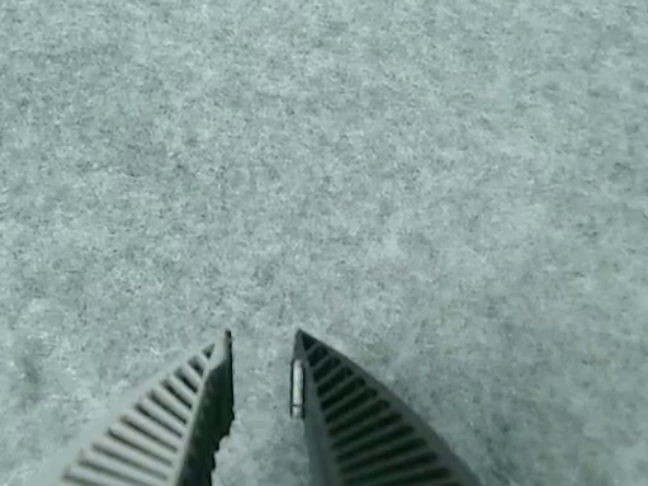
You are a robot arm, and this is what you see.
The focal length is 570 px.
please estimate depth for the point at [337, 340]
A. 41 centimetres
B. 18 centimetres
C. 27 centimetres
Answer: B.
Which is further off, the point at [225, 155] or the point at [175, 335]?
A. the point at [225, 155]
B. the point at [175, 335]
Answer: A.
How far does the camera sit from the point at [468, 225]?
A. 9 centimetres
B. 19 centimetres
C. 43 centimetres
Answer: B.
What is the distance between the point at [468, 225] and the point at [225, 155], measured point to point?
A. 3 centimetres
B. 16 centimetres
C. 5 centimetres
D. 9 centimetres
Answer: D.
